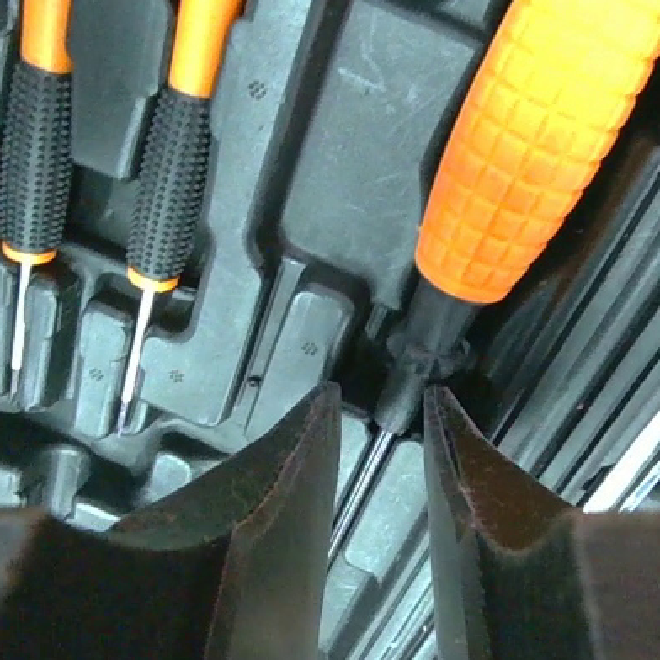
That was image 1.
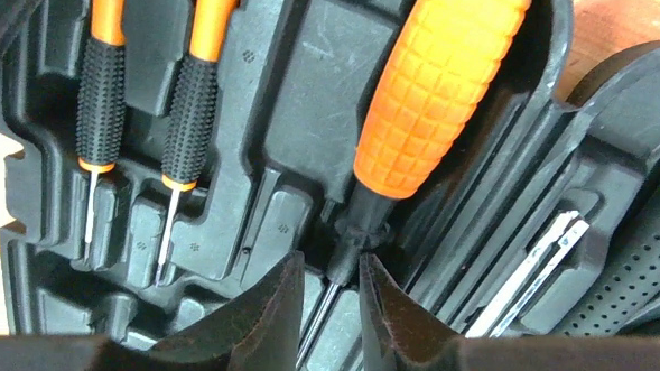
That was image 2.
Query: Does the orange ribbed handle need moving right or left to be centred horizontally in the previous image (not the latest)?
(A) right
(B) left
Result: B
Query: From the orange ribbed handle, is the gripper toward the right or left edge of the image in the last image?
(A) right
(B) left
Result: B
